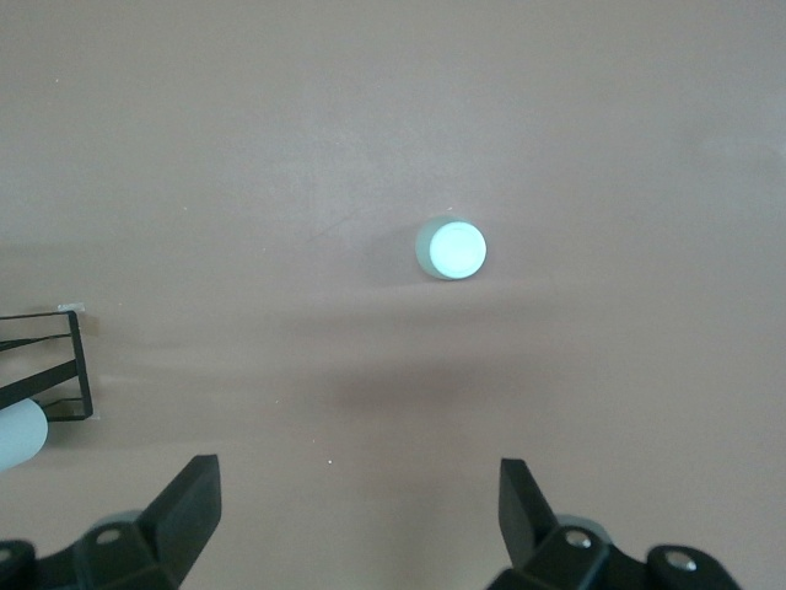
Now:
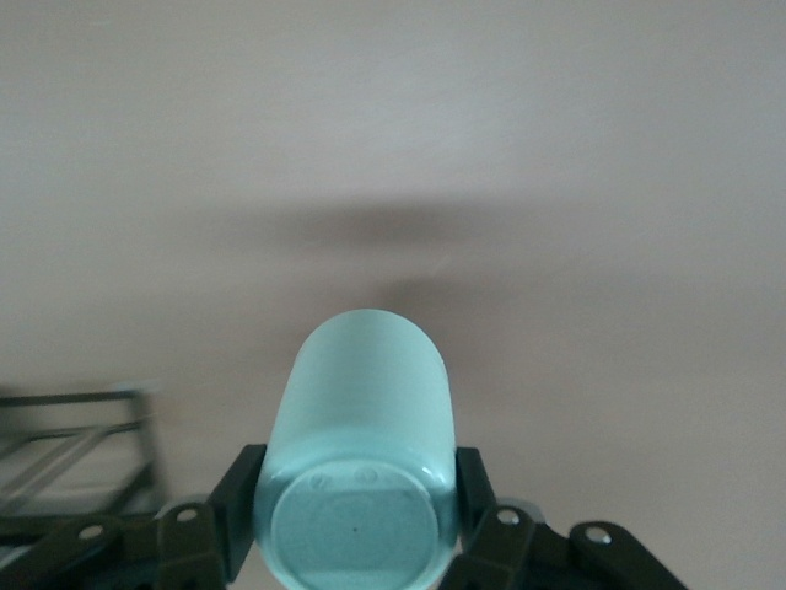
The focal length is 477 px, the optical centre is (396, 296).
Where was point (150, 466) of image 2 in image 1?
[76, 362]
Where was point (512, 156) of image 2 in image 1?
[301, 153]
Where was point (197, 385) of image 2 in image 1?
[110, 305]
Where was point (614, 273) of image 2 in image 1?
[372, 224]
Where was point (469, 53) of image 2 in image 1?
[271, 95]
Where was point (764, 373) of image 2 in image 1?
[478, 288]
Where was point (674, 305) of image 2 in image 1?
[413, 244]
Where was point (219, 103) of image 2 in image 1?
[125, 125]
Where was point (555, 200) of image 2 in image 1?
[330, 179]
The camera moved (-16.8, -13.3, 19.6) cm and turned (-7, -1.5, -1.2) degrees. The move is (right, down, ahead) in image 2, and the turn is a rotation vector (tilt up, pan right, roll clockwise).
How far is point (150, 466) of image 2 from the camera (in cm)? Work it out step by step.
Same point in image 1: (76, 362)
Lens distortion: small
Without the rotation = (76, 362) rotated by (7, 1.5, 1.2) degrees = (96, 296)
Shift in y = 296 - 466 = -170 px
Pixels from centre = 296 - 296 = 0 px
Depth = (focal length * move down - pixels from centre * move ahead) / shift = (477 * (-13.3) - 0 * 19.6) / (-170) = (-6344.1 - 0) / (-170) = -6344.1 / (-170) = 37.3 cm
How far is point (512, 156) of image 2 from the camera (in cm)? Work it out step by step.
Same point in image 1: (301, 153)
Lens distortion: small
Without the rotation = (301, 153) rotated by (7, 1.5, 1.2) degrees = (314, 86)
Shift in x = 314 - 512 = -198 px
Pixels from centre = 314 - 396 = -82 px
Depth = (focal length * move right - pixels from centre * move ahead) / shift = (477 * (-16.8) - (-82) * 19.6) / (-198) = (-8013.6 - (-1607.2)) / (-198) = -6406.4 / (-198) = 32.4 cm
